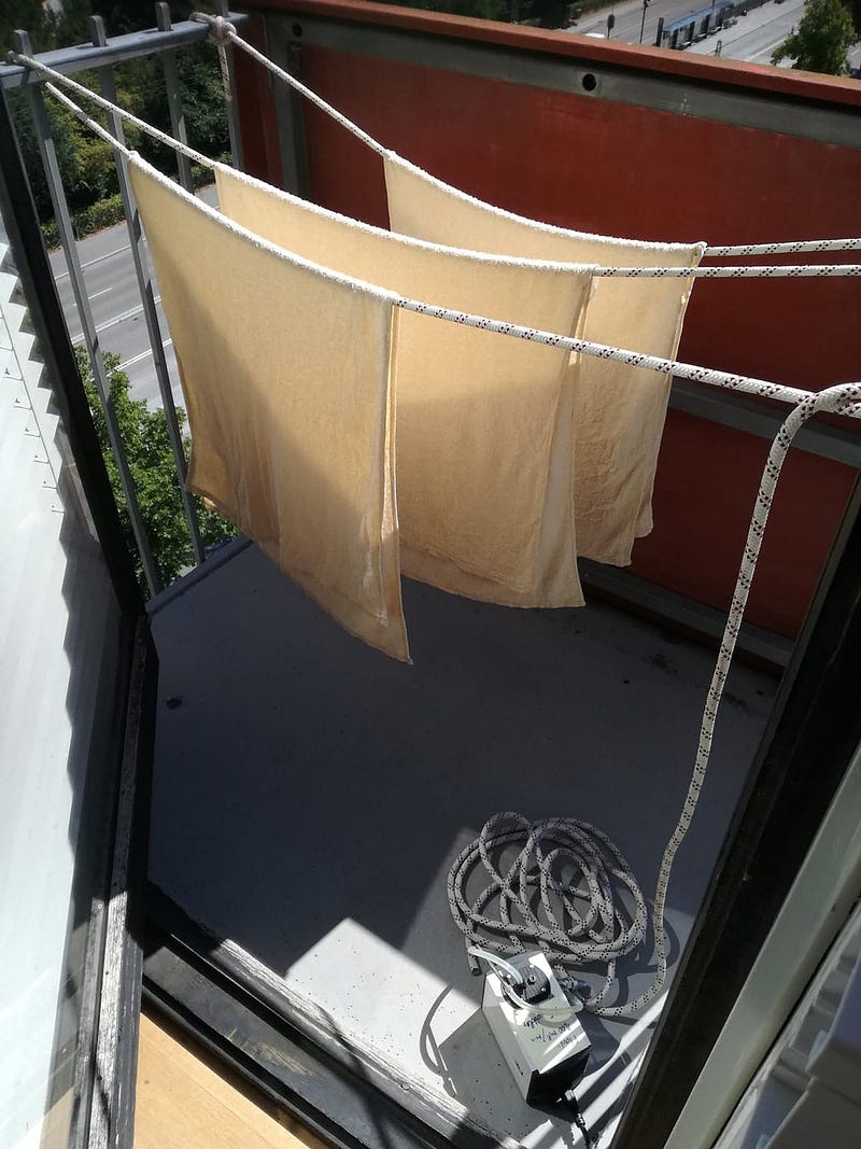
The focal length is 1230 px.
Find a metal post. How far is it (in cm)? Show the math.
Pixel: (86, 316)
Edge pixels: (17, 31), (155, 592)
Size in the image = sqrt((155 - 17)^2 + (592 - 31)^2) = 578 px
Actual size ≈ 90.9 cm
Depth = focal length * actual size / size in the image = 1230 * 90.9 / 578 = 193.4 cm
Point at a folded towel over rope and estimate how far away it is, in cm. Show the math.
Pixel: (287, 404)
Edge pixels: (136, 155), (400, 658)
Size in the image = sqrt((400 - 136)^2 + (658 - 155)^2) = 568 px
Actual size ≈ 82.0 cm
Depth = focal length * actual size / size in the image = 1230 * 82.0 / 568 = 177.6 cm
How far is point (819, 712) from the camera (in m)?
1.404
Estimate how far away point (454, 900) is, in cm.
191.4
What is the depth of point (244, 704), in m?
2.084
